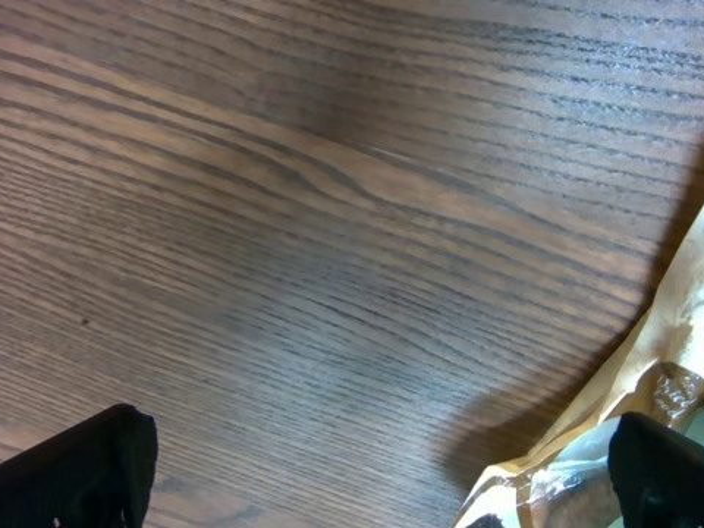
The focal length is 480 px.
> Tell which is farther away: the surface at (522, 445) or the surface at (676, 490).
Options: the surface at (676, 490) | the surface at (522, 445)
the surface at (522, 445)
> Which one is closer to the lens, the surface at (434, 113) or the surface at (69, 319), in this image?
Options: the surface at (434, 113) | the surface at (69, 319)
the surface at (434, 113)
> please estimate depth for the surface at (448, 361)
Options: 12 centimetres | 25 centimetres | 17 centimetres
17 centimetres
> What's nearer the camera in this picture, the surface at (619, 147) or the surface at (69, 162)?
Options: the surface at (619, 147) | the surface at (69, 162)
the surface at (619, 147)
